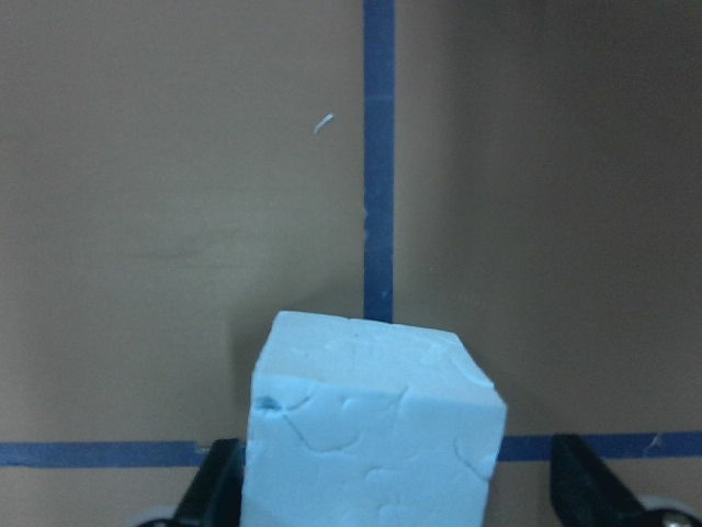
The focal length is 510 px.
* **estimated 3D distance, the point at (452, 81) to the point at (552, 167):** 4 centimeters
* **the point at (22, 366) range from camera:** 17 centimeters
* **range to the point at (472, 211):** 17 centimeters
* **3D dist the point at (572, 30) to the point at (472, 211):** 6 centimeters
* **more distant of the point at (572, 30) / the point at (344, 394):** the point at (572, 30)
* **range to the point at (452, 81):** 16 centimeters
* **distance the point at (344, 394) to the point at (272, 316):** 6 centimeters
